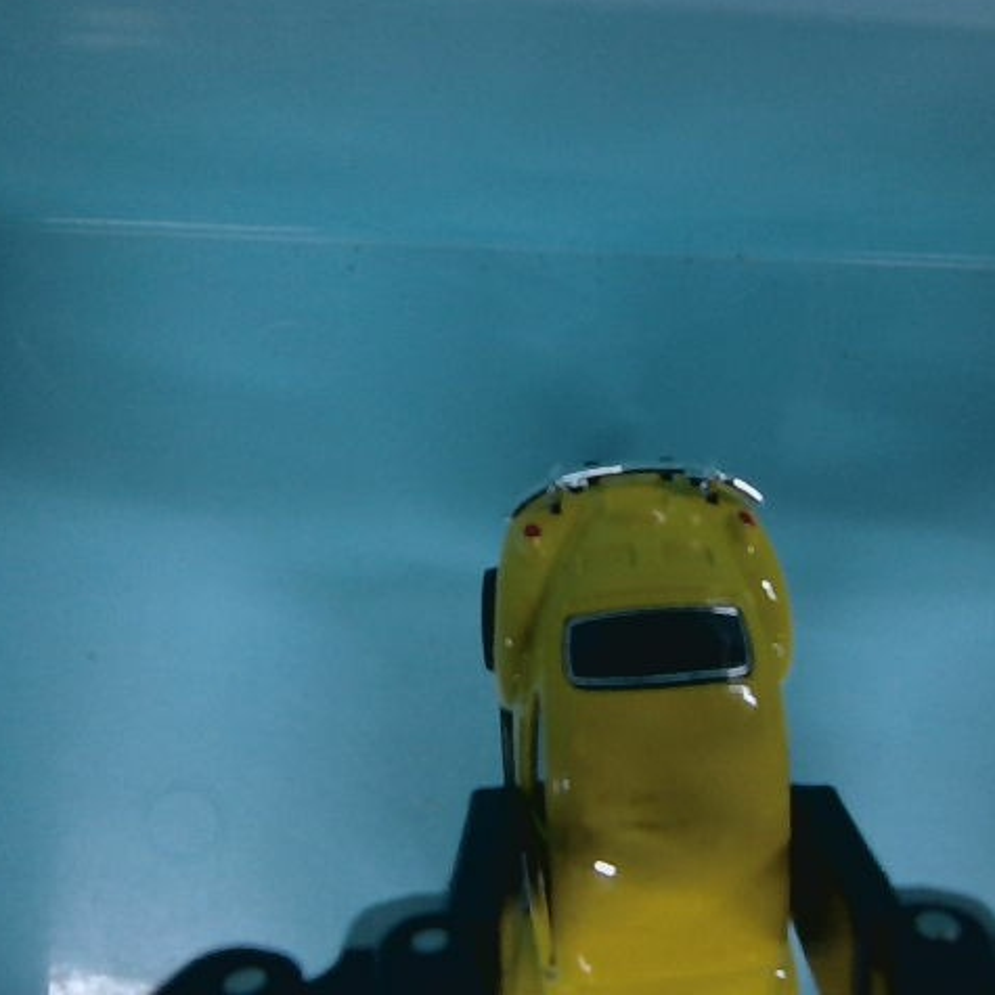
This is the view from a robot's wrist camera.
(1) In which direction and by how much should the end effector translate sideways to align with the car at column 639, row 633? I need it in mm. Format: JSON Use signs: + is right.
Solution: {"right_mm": -3}
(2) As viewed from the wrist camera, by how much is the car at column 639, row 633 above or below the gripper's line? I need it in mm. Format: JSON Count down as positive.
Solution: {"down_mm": -40}
